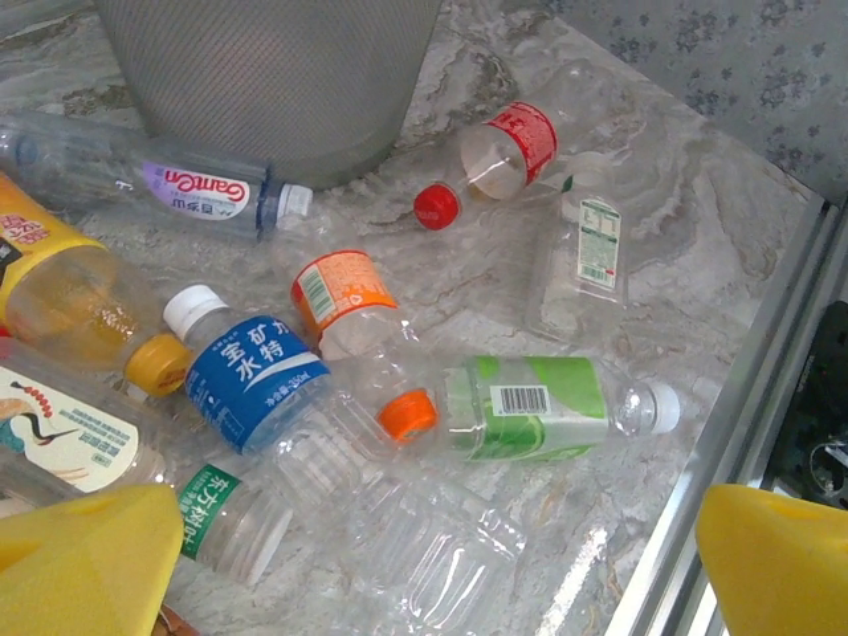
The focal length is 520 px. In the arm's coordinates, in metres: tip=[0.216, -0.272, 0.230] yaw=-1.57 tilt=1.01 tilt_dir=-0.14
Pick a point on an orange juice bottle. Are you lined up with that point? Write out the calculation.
Orange juice bottle: pixel (74, 301)
Going straight down, the gripper lands at: (348, 593)
Error right in the picture: about -0.152 m
Error up in the picture: about 0.123 m
Picture right, in the arm's axes = (cos(yaw), sin(yaw)) = (cos(-1.57), sin(-1.57)) = (0.001, -1.000)
Picture up, in the arm's axes = (-sin(yaw), cos(yaw)) = (1.000, 0.001)
Move = error right * picture right + error up * picture up = -0.152 * (0.001, -1.000) + 0.123 * (1.000, 0.001) = (0.123, 0.152) m
New position = tip + move = (0.216, -0.272) + (0.123, 0.152) = (0.339, -0.120) m
Length of the move = sqrt(0.123^2 + 0.152^2) = 0.196 m
Lined up (within 0.02 m)? 0.196 >= 0.02, so no
